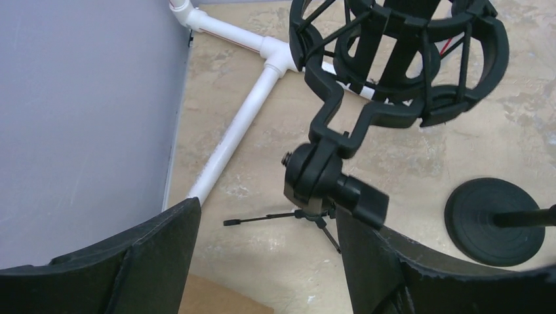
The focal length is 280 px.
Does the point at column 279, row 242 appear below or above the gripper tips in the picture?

Below.

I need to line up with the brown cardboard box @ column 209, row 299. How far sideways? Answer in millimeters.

Left by 64 millimetres.

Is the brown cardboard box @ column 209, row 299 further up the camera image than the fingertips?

No.

